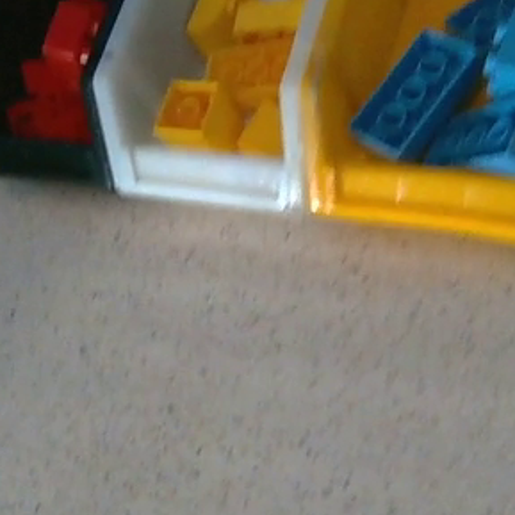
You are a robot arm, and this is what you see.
If only the left half of the picture were blacked out, would the blue brick @ (435, 73) be mostly blacked out too? no
To slide the blue brick @ (435, 73) away from the centre of the photo, which side of it should I push, right or left? left
